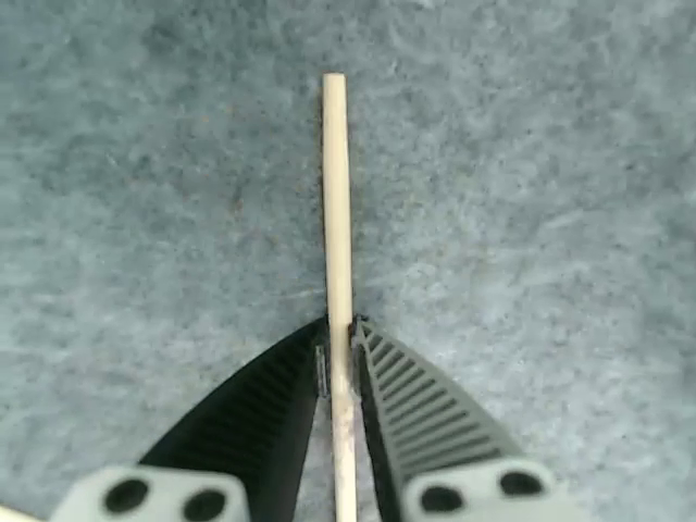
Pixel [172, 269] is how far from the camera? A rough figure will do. 6 inches
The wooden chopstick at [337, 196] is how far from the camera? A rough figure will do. 5 inches
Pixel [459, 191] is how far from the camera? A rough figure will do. 5 inches
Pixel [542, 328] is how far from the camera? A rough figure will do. 6 inches
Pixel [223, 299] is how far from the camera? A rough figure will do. 6 inches
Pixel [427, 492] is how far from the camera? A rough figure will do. 3 inches
